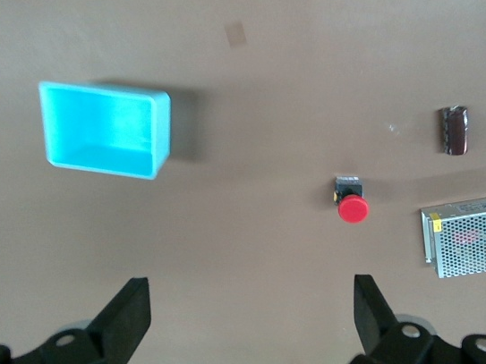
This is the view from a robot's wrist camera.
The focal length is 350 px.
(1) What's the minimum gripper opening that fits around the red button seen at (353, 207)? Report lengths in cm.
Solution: 3.8 cm.
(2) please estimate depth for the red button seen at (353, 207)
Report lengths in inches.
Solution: 17.2 in.
